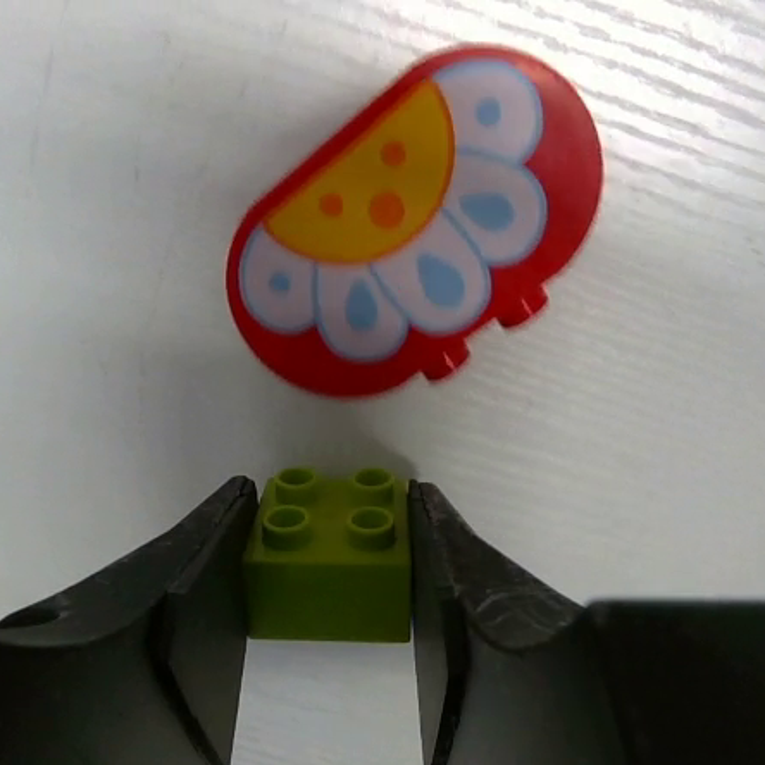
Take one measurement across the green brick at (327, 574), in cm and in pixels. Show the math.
Real size ~ 3.5 cm
Edge pixels: (327, 476), (327, 640)
Size in pixels = 640 - 476 = 164 px
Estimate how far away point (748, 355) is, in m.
0.139
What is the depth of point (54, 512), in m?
0.166
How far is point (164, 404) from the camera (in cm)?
15.2
